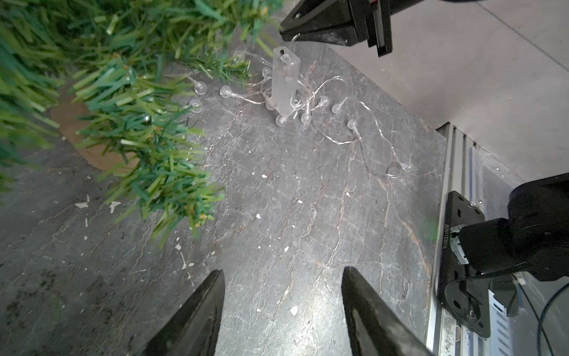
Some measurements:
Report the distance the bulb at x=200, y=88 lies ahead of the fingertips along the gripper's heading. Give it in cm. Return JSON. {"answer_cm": 25.1}
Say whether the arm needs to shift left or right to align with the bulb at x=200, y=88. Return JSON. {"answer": "left"}
